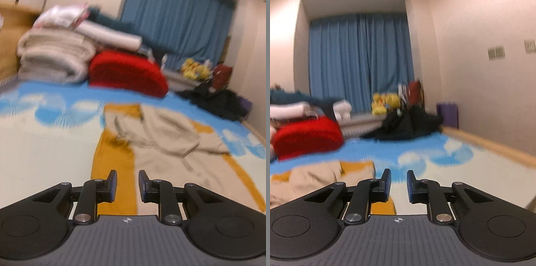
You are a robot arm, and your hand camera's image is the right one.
Operator: Nearer to camera: point (459,104), or the sheet at (472,174)? Reply in plain English.
Robot: The sheet at (472,174), by the look of it.
Operator: Is point (507,161) more in the foreground than point (417,65)? True or false?
Robot: True.
Operator: Which would the camera see as farther away: point (315,41) or point (407,137)? Reply in plain English.
Robot: Probably point (315,41).
Operator: Pick the farther one: point (504,79) or point (305,210). Reply in plain English.
Robot: Looks like point (504,79).
